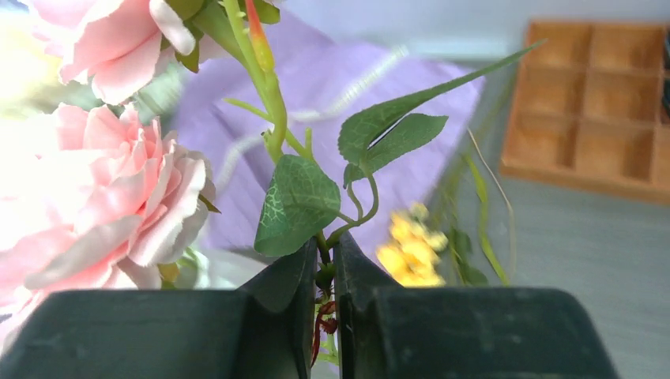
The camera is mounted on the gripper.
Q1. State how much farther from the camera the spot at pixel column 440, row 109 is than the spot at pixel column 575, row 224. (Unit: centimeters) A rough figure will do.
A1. ~11 cm

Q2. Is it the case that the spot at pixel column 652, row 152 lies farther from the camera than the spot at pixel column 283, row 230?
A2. Yes

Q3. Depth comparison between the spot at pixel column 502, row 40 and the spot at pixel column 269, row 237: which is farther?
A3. The spot at pixel column 502, row 40

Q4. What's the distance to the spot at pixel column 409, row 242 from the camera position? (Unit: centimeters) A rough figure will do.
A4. ~46 cm

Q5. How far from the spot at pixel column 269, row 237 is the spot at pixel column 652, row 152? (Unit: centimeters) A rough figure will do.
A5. ~55 cm

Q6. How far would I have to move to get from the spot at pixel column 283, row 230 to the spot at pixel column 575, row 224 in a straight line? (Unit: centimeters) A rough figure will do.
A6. ~51 cm

